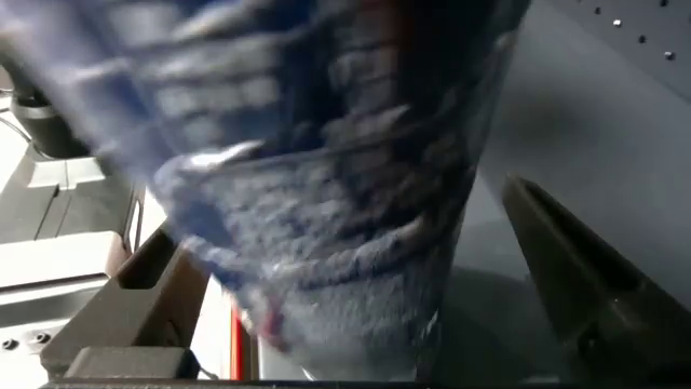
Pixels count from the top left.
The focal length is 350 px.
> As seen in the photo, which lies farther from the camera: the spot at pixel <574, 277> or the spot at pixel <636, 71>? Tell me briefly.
the spot at pixel <636, 71>
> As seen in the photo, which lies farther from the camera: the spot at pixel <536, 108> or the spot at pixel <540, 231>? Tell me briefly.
the spot at pixel <536, 108>
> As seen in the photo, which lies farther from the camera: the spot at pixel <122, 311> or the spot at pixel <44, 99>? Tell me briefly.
the spot at pixel <44, 99>
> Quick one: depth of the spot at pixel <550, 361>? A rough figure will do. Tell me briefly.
Maybe 166mm.
